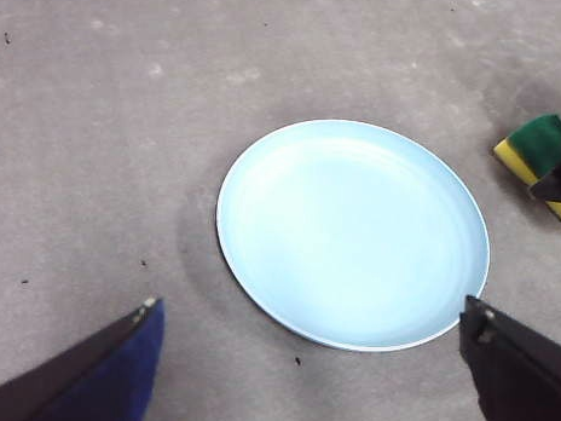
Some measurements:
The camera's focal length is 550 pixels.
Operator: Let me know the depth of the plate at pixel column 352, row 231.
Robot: 41.4 cm from the camera.
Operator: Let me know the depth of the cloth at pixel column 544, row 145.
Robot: 44.6 cm from the camera.
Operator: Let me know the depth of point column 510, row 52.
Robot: 59.1 cm from the camera.
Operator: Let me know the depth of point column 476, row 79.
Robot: 55.5 cm from the camera.
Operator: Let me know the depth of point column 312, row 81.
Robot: 51.9 cm from the camera.
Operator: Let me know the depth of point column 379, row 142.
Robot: 45.5 cm from the camera.
